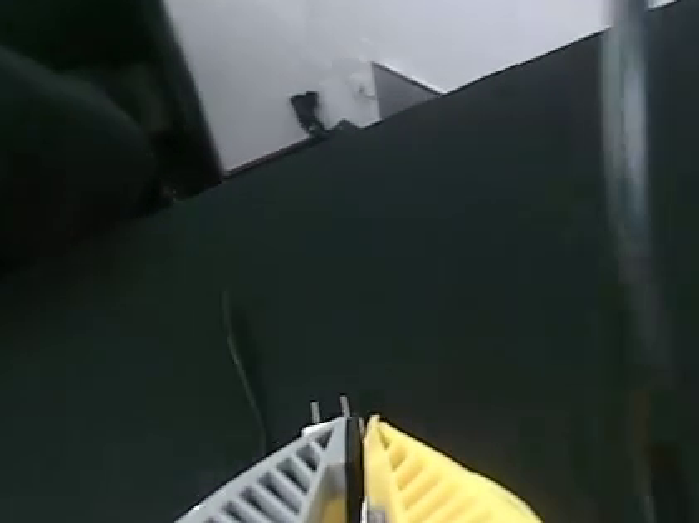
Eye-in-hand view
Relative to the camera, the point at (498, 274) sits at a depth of 379 mm.
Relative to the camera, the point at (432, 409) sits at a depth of 317 mm.
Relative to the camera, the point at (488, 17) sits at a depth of 1115 mm.
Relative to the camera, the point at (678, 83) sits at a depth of 500 mm.
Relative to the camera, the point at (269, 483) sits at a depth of 106 mm.
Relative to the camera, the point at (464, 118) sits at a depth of 516 mm.
